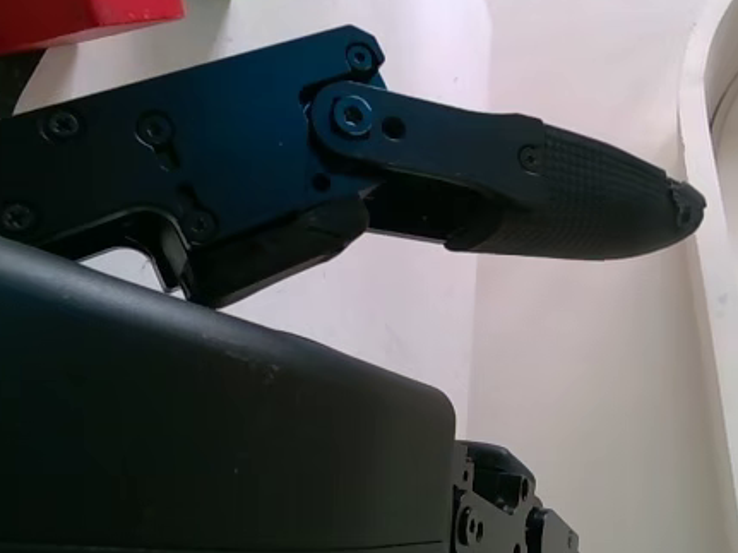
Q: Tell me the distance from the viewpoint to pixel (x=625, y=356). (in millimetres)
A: That's 497 millimetres.
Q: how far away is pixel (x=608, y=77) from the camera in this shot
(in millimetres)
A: 655 millimetres, roughly.
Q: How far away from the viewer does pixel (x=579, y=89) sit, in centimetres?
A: It's about 66.5 centimetres away.
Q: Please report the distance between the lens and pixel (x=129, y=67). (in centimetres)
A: Roughly 24.0 centimetres from the viewpoint.
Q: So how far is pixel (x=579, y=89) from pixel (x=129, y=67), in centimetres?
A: Roughly 53.3 centimetres.
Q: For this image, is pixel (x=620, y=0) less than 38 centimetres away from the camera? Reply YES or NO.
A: NO
